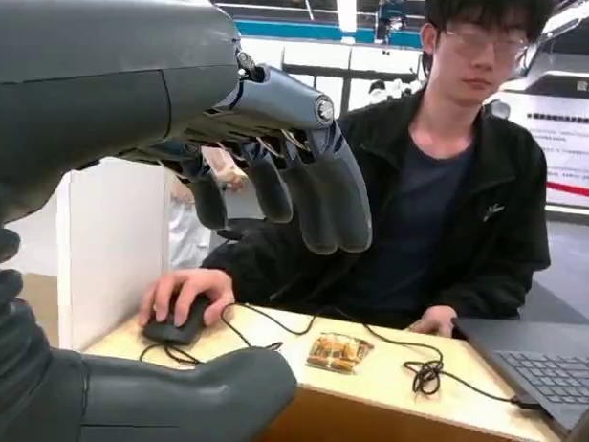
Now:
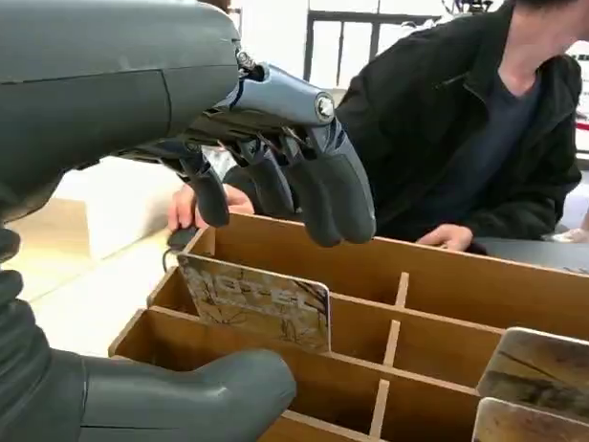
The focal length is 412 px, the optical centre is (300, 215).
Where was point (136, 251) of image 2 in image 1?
[107, 341]
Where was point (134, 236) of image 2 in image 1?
[106, 324]
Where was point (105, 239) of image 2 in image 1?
[75, 332]
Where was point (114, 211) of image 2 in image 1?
[86, 302]
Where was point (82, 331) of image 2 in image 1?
out of view
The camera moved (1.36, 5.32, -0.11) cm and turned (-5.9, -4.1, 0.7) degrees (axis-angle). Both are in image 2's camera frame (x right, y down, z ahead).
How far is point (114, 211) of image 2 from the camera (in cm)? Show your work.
In image 1: (86, 302)
Lens distortion: small
Corrected for the turn = (86, 302) rotated by (5.9, 4.1, -0.7) degrees = (126, 259)
Shift in y = 259 - 211 = 48 px
Pixels from centre = 259 - 215 = 44 px
Depth = (focal length * move down - pixels from centre * move ahead) / shift = (412 * 5.32 - 44 * (-0.11)) / 48 = (2191.84 - (-4.84)) / 48 = 2196.68 / 48 = 45.8 cm
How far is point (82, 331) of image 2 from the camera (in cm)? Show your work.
In image 1: out of view, so can't triangulate
Depth: about 32.6 cm
